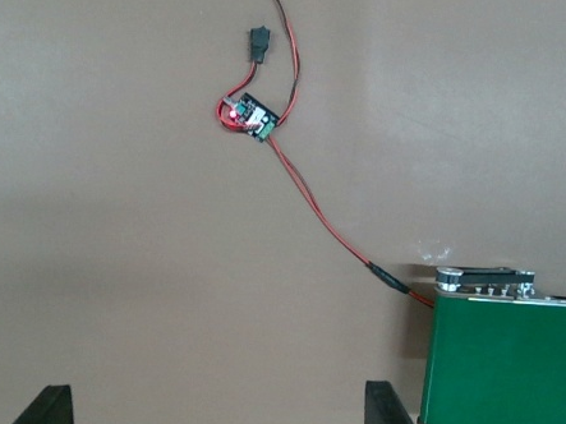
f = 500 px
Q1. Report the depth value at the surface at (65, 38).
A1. It's about 53.3 cm away.

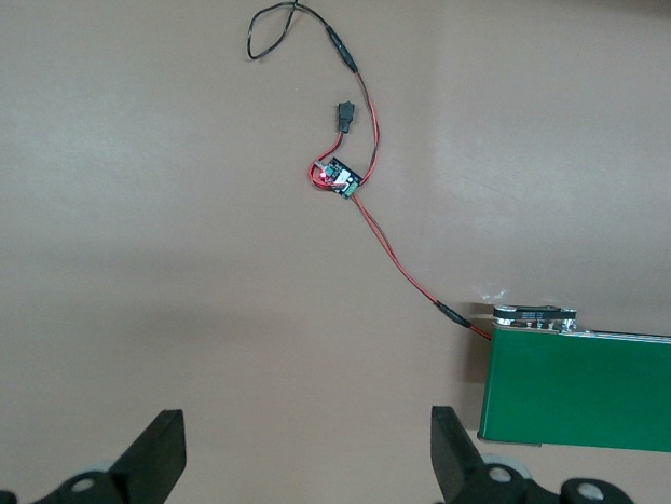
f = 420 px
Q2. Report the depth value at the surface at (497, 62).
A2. It's about 55.5 cm away.

